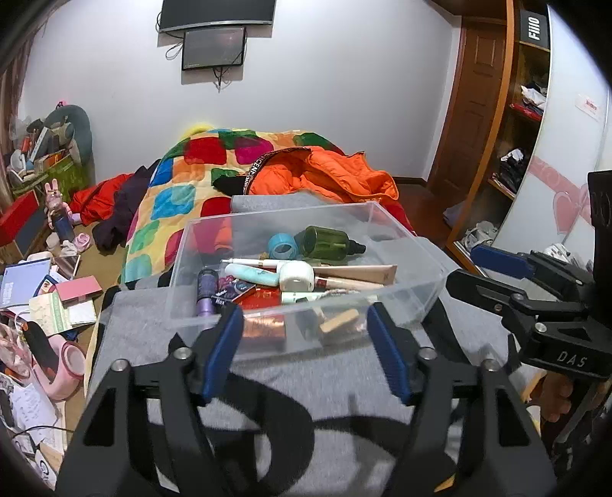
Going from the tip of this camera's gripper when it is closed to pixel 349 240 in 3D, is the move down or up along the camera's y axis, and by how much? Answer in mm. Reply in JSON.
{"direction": "up", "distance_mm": 44}

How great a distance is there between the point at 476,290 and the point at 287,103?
1.737m

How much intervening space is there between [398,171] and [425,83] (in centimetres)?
97.8

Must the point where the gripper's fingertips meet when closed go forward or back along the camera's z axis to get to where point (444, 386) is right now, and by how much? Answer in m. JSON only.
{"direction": "back", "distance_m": 0.076}

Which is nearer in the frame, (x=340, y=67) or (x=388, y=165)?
(x=340, y=67)

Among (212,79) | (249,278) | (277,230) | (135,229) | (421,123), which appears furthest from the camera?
(421,123)

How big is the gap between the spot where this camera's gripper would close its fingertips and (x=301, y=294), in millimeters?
119

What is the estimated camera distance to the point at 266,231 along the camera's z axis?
303 mm

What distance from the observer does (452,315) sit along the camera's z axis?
0.254m

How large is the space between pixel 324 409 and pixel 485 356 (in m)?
0.205

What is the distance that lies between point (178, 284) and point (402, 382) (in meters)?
0.190

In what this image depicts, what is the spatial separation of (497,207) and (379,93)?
128.3 centimetres

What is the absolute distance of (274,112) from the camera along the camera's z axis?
4.873 ft

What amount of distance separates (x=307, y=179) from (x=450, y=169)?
2.048 metres

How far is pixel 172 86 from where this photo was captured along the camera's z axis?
109.4 centimetres

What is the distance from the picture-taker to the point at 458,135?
168.4 cm

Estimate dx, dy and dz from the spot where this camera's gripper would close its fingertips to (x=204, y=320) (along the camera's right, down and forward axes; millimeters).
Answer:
(-73, 18, 22)

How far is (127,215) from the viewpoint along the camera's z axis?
0.633 m

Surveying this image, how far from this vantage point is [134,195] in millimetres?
681

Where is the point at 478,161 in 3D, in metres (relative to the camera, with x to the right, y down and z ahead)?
(1.498, -0.740, 1.546)

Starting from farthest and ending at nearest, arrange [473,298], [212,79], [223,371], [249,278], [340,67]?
[340,67]
[212,79]
[249,278]
[473,298]
[223,371]

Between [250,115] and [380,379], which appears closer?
[380,379]

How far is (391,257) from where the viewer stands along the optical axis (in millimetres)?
301

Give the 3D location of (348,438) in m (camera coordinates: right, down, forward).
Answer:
(0.034, 0.154, 0.140)

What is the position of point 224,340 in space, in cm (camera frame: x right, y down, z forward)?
(-3.2, 3.6, 8.2)

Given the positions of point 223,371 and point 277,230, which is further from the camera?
point 277,230

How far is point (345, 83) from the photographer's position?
1.462 meters
